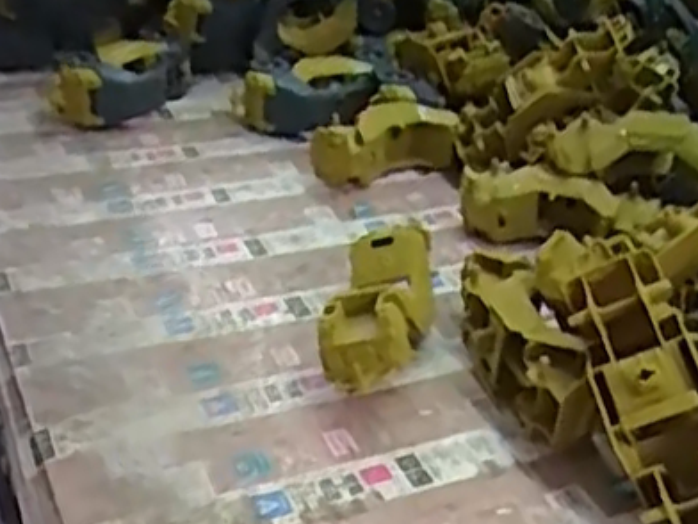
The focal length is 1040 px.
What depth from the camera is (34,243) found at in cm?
83.2

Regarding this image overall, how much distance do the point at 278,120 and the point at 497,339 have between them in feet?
1.547

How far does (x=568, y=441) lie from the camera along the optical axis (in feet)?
1.968

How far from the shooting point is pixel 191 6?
43.22 inches

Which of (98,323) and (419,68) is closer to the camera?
(98,323)

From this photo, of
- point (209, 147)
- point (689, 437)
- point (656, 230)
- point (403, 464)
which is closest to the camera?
point (689, 437)

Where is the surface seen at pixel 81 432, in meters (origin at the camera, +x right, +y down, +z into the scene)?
(-0.157, 0.100, 0.618)

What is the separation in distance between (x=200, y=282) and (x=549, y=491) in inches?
12.78

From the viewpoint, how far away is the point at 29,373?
0.668m

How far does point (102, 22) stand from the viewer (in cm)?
120.4

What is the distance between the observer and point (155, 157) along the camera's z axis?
1005 mm

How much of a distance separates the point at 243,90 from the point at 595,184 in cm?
37.6

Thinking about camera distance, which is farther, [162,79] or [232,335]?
[162,79]

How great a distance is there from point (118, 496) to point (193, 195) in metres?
0.400

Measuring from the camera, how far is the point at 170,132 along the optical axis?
1058 millimetres

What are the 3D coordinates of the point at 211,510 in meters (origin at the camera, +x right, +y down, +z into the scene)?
(-0.074, 0.133, 0.562)

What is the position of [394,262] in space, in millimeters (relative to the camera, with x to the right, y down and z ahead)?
(32, 1, 725)

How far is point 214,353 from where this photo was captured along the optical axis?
27.49 inches

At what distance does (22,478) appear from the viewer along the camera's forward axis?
589 mm

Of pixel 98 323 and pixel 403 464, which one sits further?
pixel 98 323

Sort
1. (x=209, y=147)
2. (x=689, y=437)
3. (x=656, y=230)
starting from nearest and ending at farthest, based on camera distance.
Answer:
1. (x=689, y=437)
2. (x=656, y=230)
3. (x=209, y=147)

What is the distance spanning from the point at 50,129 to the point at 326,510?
1.946ft

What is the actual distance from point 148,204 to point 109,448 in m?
0.333
